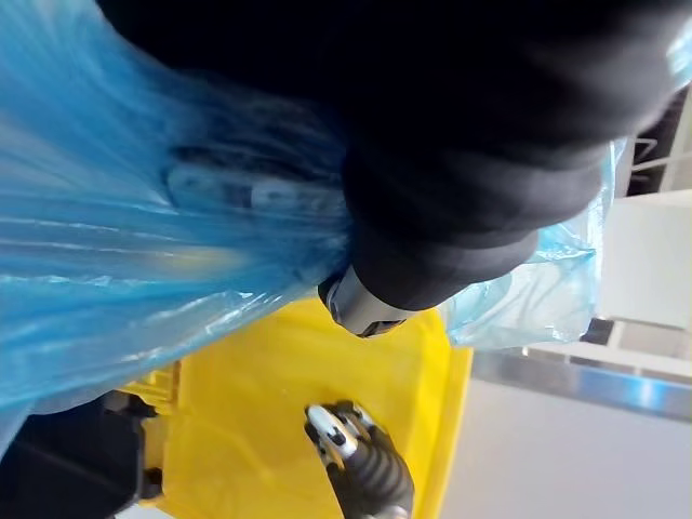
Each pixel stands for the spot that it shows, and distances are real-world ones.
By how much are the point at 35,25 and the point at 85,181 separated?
4.0cm

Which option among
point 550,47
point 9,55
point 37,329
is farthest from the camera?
point 37,329

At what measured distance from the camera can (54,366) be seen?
0.12 metres

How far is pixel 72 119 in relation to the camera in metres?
0.09

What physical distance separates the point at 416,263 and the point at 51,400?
0.18 meters

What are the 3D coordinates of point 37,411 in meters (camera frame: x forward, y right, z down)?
(0.110, -0.108, 0.048)

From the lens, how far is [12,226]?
0.09 m

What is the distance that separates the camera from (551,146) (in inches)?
2.57

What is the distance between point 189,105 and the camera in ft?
0.28

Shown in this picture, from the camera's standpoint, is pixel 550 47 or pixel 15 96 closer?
pixel 550 47

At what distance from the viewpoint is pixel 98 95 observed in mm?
86

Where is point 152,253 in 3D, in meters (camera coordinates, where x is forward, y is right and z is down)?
(0.121, -0.074, -0.006)

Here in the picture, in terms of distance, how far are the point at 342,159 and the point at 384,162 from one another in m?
0.02

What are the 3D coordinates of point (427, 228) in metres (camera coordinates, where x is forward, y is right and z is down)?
(0.075, 0.017, -0.010)

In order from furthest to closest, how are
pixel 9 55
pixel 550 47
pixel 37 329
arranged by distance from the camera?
1. pixel 37 329
2. pixel 9 55
3. pixel 550 47

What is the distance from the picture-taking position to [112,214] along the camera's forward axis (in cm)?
10.7

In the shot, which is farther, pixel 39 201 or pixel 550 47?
pixel 39 201

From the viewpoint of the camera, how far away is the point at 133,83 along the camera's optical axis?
0.08m

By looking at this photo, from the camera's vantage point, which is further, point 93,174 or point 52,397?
point 52,397

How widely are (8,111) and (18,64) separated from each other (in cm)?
1.2

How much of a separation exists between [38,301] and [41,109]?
0.06m

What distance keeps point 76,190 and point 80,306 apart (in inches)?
2.14

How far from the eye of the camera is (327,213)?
0.426 feet
